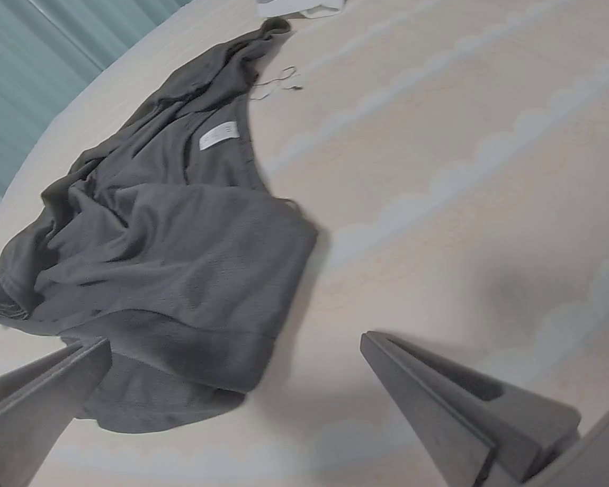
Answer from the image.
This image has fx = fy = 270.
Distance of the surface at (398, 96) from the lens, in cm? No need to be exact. 16
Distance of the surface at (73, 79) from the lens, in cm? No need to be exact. 105
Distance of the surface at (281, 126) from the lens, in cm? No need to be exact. 18
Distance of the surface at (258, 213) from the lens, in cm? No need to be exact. 14
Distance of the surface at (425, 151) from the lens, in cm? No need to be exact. 13
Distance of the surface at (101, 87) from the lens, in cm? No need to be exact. 63
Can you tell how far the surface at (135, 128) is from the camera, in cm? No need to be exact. 25
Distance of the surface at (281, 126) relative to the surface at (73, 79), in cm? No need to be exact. 179
